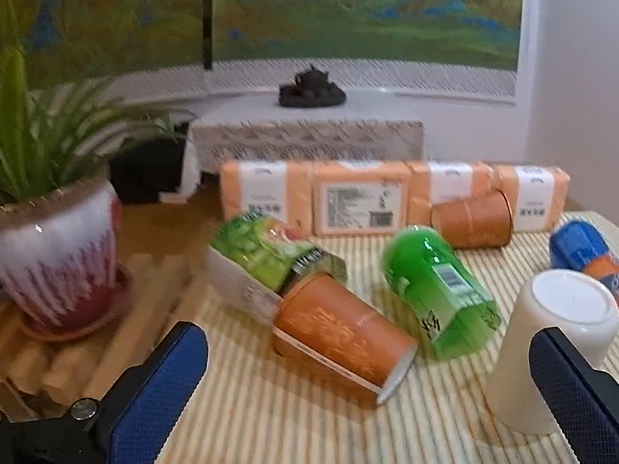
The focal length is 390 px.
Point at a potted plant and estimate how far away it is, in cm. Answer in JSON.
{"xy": [33, 179], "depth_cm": 25.0}
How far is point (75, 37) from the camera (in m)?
1.450
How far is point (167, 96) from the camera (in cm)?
164.7
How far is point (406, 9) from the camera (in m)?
1.608
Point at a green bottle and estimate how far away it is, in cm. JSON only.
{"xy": [456, 311], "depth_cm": 26.7}
